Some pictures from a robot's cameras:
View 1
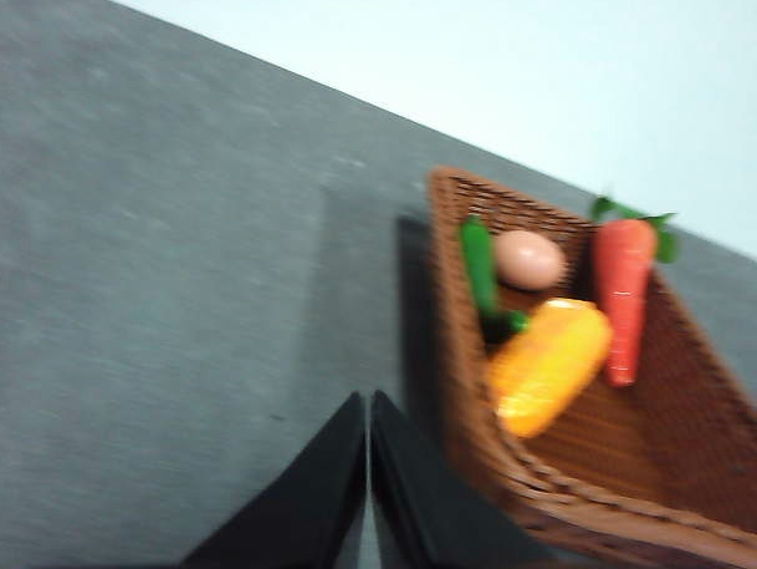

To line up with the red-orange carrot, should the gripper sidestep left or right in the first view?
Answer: Right.
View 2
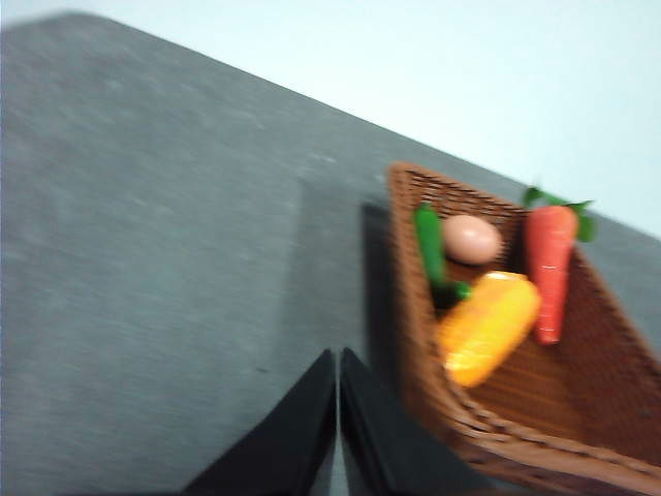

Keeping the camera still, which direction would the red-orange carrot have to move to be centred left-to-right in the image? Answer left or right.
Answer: Left.
